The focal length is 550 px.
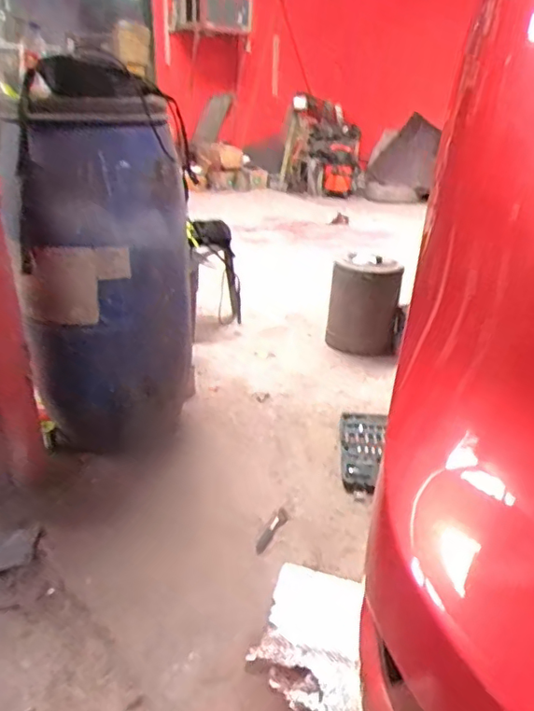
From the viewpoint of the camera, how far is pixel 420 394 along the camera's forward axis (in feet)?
1.471

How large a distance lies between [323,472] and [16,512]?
2.706 feet

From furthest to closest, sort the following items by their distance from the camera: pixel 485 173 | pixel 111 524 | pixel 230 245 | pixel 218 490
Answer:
pixel 230 245, pixel 218 490, pixel 111 524, pixel 485 173

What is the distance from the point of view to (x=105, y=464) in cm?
160.7

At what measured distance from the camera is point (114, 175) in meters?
1.460

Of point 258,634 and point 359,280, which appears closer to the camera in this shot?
point 258,634

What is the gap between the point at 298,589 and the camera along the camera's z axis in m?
1.212

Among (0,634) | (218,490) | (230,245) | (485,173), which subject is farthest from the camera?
(230,245)

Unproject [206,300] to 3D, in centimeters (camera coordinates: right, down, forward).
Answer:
(-30.2, -27.4, 275.0)

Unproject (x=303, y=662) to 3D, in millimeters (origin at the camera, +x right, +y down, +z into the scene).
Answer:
(72, 599, 1067)

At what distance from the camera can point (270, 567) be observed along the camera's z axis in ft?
4.208

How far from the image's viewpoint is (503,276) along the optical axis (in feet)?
1.391

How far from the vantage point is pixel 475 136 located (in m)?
0.361

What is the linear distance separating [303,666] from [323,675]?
4.0cm

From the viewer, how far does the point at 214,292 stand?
2783 mm

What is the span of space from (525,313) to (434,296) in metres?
0.101

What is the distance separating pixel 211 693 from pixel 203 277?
6.424 feet

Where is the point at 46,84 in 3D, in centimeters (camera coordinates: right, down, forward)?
(-64.7, -79.5, 160.6)

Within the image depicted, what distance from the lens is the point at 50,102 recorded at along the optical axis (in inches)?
60.16

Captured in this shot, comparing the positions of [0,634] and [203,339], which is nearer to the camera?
[0,634]

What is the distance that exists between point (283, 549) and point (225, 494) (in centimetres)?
25.1

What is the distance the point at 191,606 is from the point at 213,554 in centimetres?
14.9

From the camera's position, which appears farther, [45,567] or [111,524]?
[111,524]
